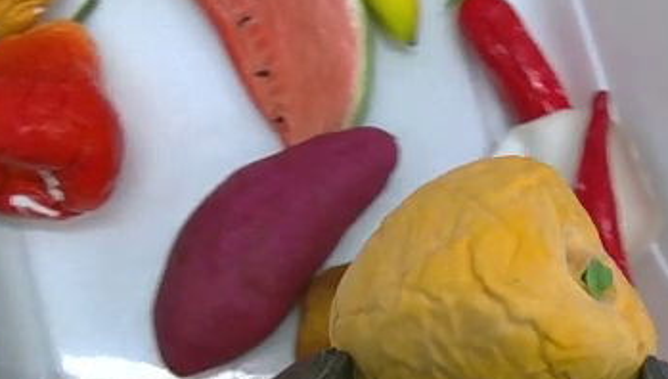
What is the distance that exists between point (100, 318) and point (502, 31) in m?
0.20

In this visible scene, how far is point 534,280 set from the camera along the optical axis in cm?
12.5

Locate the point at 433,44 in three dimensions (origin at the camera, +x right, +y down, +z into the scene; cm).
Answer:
(4.5, -6.4, 37.5)

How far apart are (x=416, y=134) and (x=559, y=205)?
0.23 metres

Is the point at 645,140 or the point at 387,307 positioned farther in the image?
the point at 645,140

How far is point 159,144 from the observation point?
35.2 cm

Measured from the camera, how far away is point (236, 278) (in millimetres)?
298

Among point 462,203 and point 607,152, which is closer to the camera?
point 462,203

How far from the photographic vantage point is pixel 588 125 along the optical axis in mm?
316

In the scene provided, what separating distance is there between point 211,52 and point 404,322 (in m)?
0.25

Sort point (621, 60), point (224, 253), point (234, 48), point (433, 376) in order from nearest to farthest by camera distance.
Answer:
point (433, 376), point (224, 253), point (621, 60), point (234, 48)

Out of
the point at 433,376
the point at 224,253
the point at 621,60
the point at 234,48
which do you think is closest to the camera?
the point at 433,376

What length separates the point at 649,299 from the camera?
12.86 inches

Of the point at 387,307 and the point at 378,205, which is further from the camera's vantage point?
the point at 378,205

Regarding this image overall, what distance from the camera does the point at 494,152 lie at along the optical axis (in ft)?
1.16

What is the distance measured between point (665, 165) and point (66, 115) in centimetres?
21.3

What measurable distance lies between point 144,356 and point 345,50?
0.14 metres

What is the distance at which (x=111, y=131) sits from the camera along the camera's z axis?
0.31 meters

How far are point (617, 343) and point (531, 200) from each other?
28 mm

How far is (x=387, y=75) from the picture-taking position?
36.9 cm

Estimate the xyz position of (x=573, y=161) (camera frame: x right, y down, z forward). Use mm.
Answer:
(94, -12, 318)

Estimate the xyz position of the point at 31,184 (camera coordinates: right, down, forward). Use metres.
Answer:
(-0.099, 0.000, 0.310)

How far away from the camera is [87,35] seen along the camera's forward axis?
0.34 metres
